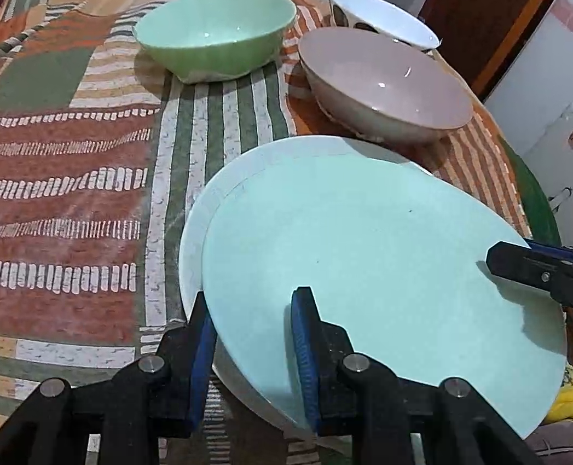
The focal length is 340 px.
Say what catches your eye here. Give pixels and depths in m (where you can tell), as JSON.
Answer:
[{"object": "patchwork striped cloth", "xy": [39, 189], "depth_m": 0.187}, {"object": "mint green plate", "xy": [367, 265], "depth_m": 0.149}, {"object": "white plate", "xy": [197, 216], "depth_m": 0.169}, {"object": "white bowl", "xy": [378, 19]}, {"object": "green bowl", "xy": [214, 30], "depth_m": 0.288}, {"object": "pinkish-grey bowl", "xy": [389, 85], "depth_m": 0.290}]

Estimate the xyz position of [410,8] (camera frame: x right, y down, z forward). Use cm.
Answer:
(93.4, -158.8, 191.5)

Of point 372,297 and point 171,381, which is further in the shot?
point 372,297

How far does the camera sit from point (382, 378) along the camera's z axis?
73 mm

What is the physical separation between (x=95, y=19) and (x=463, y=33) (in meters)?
2.146

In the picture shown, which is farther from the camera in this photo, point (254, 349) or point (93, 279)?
point (93, 279)

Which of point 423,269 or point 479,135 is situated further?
point 479,135

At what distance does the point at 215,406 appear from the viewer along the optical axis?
0.141m

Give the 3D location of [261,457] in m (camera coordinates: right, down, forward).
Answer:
(-0.009, 0.104, 0.130)

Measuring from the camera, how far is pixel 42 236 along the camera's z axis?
0.172m

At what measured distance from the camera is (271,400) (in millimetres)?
95

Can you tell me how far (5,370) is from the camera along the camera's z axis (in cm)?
12.9

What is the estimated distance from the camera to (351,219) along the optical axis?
0.510 ft

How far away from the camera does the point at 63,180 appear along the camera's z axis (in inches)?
7.66

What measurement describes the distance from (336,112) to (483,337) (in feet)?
0.571

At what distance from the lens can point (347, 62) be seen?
0.278 m

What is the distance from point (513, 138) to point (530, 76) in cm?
28.2

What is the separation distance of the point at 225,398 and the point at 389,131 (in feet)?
0.630
